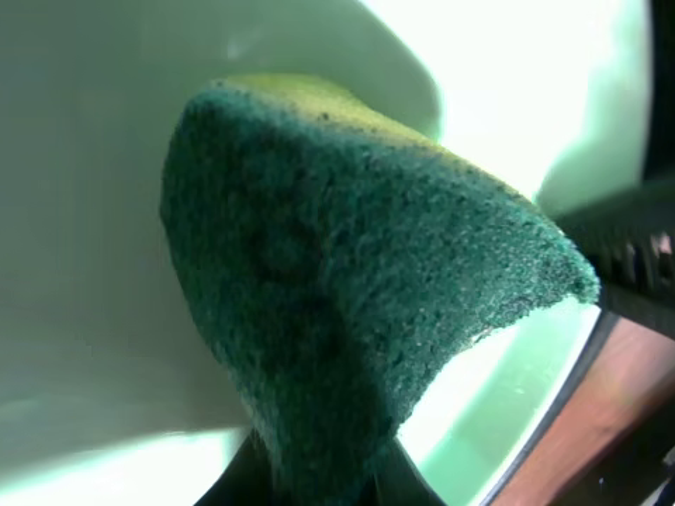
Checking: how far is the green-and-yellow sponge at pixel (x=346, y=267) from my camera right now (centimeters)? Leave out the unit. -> 6.1
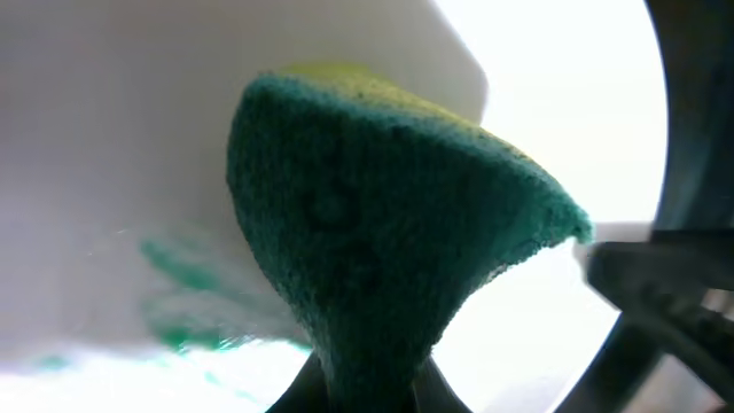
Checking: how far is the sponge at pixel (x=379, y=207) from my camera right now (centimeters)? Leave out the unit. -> 6.3
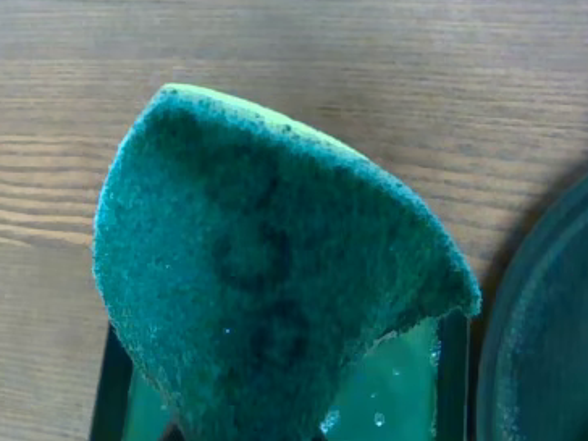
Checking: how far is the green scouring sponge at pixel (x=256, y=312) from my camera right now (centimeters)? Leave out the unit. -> 7.2
